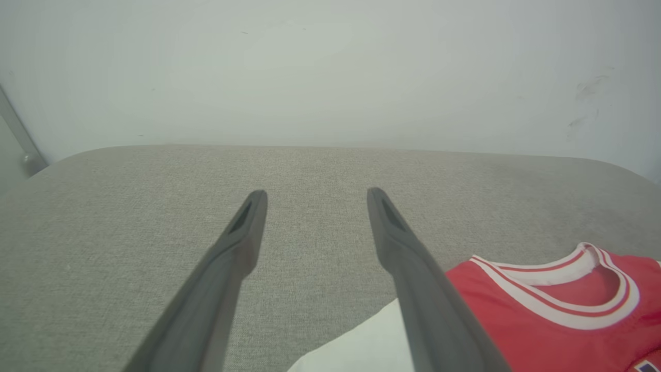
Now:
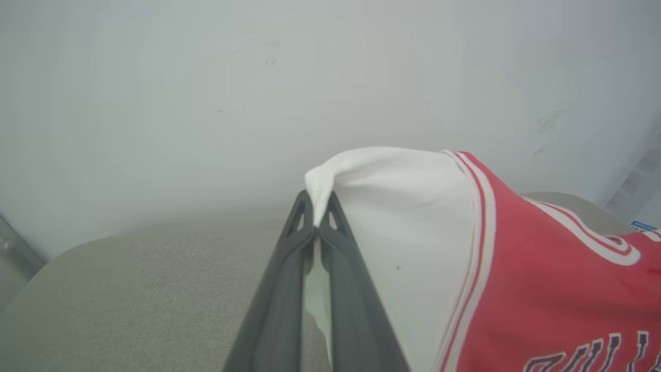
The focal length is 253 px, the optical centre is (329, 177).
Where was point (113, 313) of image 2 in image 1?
[116, 190]
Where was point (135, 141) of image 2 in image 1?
[156, 61]
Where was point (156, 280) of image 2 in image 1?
[163, 171]
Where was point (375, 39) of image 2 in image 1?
out of view
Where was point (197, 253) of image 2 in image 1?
[206, 157]
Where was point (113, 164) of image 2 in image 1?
[134, 84]
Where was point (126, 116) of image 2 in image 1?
[150, 32]
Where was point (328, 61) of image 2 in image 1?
out of view
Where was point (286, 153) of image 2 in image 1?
[305, 88]
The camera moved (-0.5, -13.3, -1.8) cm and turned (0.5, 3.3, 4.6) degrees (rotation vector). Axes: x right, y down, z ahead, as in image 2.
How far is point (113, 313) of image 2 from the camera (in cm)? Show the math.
In image 1: (116, 190)
Lens distortion: too large to triangulate
Depth ≈ 30.8 cm
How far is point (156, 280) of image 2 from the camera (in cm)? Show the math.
In image 1: (163, 171)
Lens distortion: small
Corrected for the turn = (163, 171) rotated by (-0.5, -3.3, -4.6) degrees = (141, 187)
Parallax in y = 187 - 280 = -93 px
Pixels from centre = 187 - 177 = 10 px
Depth = (focal length × move down - pixels from centre × move ahead) / parallax = (253 × (-13.3) - 10 × (-1.8)) / (-93) = (-3364.9 - (-18)) / (-93) = -3346.9 / (-93) = 36.0 cm
